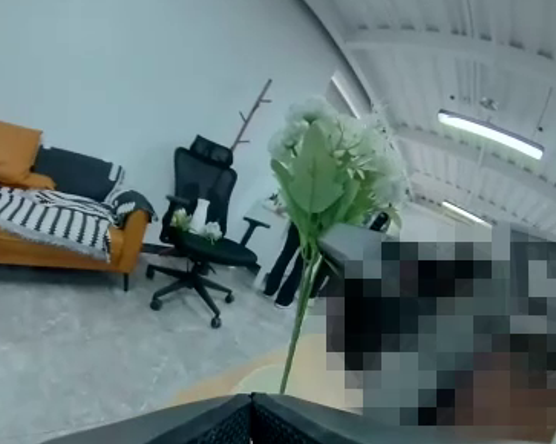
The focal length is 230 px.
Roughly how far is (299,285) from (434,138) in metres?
3.239

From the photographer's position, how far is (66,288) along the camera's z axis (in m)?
0.913

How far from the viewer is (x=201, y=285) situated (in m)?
1.409

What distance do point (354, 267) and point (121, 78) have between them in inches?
72.75

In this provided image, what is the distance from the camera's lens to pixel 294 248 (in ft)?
6.950

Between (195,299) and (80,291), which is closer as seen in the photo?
(80,291)

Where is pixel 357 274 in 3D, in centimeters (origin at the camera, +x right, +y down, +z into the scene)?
(5.8, 3.6, 16.0)

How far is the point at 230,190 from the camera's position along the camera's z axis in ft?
6.081

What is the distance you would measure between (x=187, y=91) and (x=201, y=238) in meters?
1.153

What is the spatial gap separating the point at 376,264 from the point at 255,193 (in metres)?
2.358

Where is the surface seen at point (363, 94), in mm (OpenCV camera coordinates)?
(1242, -1886, 3268)

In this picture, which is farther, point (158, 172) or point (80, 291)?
point (158, 172)

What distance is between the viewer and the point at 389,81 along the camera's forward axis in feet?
9.461

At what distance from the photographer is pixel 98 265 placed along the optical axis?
96.6 cm

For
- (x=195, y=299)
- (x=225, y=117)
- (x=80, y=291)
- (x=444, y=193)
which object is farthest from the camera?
(x=444, y=193)

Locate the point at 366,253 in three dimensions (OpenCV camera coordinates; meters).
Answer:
(0.063, 0.020, 0.159)

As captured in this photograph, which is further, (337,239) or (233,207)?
(233,207)

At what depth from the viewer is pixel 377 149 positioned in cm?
19.5

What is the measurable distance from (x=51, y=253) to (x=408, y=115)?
436.7 cm

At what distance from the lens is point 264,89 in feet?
6.286

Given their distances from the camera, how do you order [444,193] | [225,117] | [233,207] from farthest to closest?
[444,193]
[233,207]
[225,117]

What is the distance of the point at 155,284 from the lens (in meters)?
1.410

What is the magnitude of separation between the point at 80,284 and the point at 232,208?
153.2 centimetres
